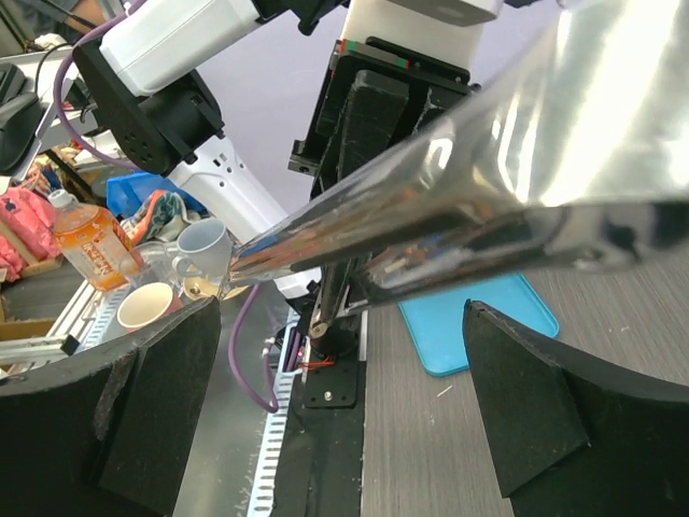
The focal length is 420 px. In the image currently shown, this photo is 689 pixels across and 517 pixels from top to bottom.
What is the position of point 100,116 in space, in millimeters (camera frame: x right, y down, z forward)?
(-234, -134, 397)

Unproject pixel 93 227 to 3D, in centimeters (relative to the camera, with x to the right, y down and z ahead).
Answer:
(-43.3, -5.2, 71.5)

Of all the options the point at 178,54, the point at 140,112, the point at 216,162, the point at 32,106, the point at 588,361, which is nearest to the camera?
the point at 588,361

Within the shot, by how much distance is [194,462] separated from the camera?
521 millimetres

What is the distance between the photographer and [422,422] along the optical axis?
498mm

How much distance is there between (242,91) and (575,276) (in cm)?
57.8

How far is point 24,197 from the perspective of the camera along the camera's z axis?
2247 millimetres

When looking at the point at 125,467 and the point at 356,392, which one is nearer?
the point at 125,467

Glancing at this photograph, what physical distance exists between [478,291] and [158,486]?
57.5 cm

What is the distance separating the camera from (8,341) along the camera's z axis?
72.9 centimetres

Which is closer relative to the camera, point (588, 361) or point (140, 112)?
point (588, 361)

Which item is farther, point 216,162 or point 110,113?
point 216,162

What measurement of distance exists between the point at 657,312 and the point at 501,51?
1.360 feet

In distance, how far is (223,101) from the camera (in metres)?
0.681

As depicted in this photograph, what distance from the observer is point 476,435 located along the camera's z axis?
18.66 inches

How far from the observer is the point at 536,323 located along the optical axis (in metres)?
0.560

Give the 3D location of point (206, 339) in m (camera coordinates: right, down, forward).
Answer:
(-0.041, 0.024, 0.123)

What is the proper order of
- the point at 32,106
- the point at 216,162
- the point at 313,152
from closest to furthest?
1. the point at 313,152
2. the point at 216,162
3. the point at 32,106

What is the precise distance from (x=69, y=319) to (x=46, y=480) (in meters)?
0.851

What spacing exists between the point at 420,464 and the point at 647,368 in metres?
0.287

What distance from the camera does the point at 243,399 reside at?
1.881 feet

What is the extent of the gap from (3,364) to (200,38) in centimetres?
72.6

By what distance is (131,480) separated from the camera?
0.087 meters
